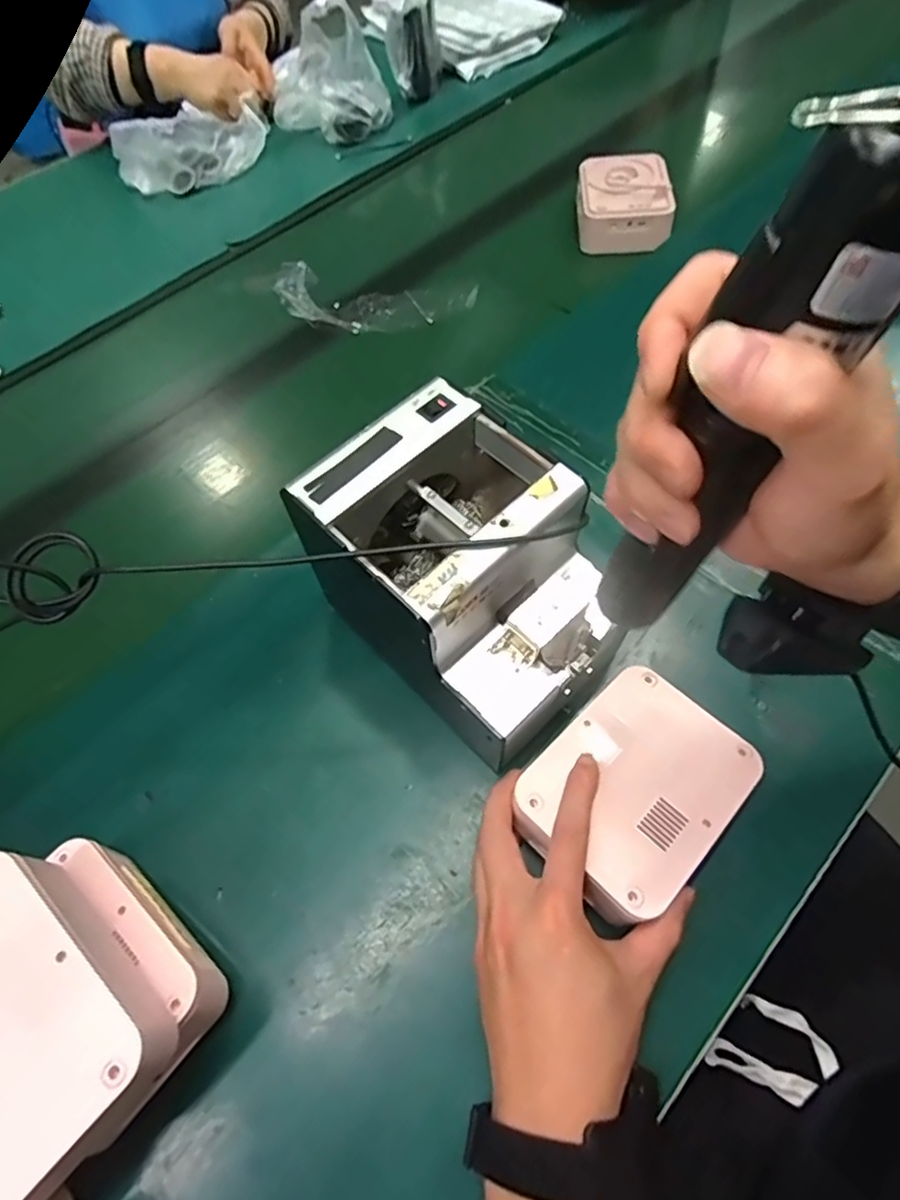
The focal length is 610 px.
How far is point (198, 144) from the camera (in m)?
0.804
